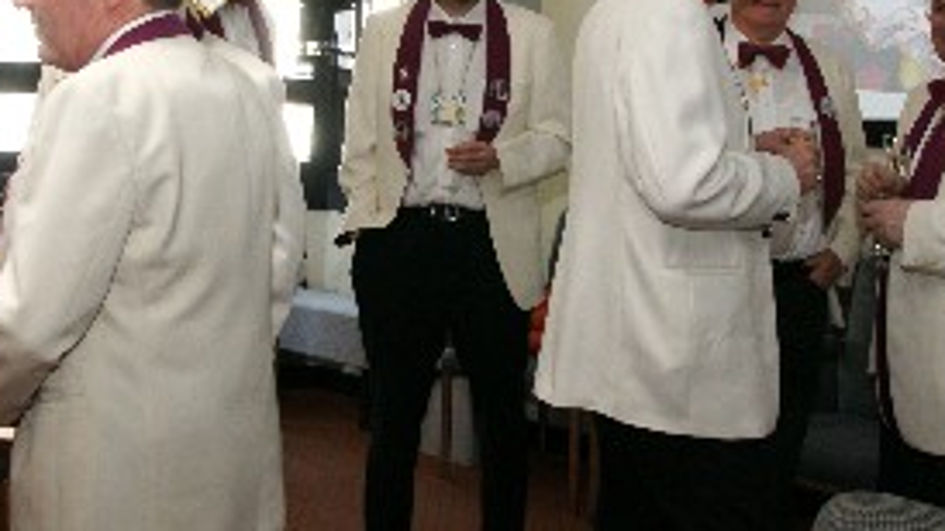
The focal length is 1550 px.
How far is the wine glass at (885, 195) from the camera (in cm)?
285.0
